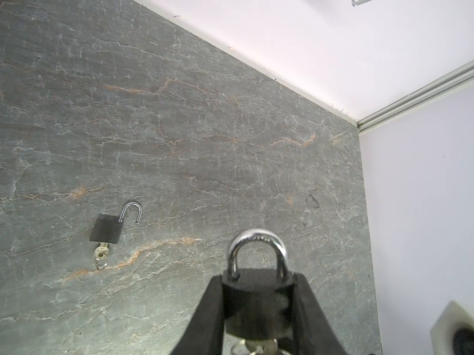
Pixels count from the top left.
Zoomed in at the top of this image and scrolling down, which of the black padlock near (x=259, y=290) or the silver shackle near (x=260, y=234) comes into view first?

the silver shackle

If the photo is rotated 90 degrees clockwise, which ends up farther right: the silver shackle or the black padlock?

the silver shackle

